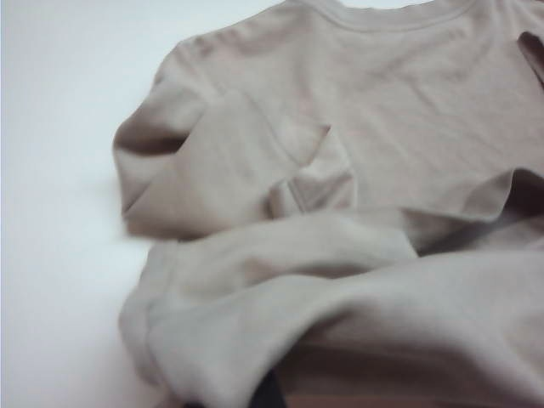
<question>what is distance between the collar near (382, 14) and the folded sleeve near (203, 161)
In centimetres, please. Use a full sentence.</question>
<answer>The estimated distance from the folded sleeve near (203, 161) to the collar near (382, 14) is 21.6 cm.</answer>
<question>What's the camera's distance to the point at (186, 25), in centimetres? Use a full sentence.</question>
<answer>The point at (186, 25) appears at a camera distance of 30.1 cm.</answer>
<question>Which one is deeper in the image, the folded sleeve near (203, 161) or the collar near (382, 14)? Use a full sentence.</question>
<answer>In terms of distance to the camera, between the collar near (382, 14) and the folded sleeve near (203, 161) the larger belongs to the collar.</answer>
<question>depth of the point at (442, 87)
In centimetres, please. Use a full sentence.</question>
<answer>The camera is separated from the point at (442, 87) by 31.1 cm.</answer>
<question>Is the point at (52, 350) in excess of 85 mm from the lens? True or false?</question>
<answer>true</answer>
